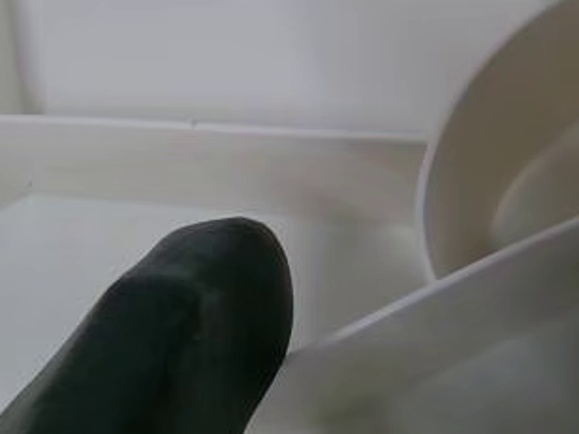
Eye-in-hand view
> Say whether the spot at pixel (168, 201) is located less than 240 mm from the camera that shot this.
yes
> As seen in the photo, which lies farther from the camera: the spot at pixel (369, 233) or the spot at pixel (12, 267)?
the spot at pixel (12, 267)
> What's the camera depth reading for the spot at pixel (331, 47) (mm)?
about 146 mm
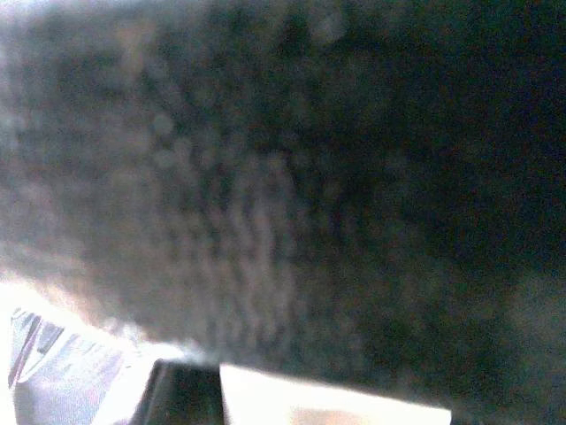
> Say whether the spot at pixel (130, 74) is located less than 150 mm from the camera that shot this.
yes
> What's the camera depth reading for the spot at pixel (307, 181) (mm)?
about 64 mm
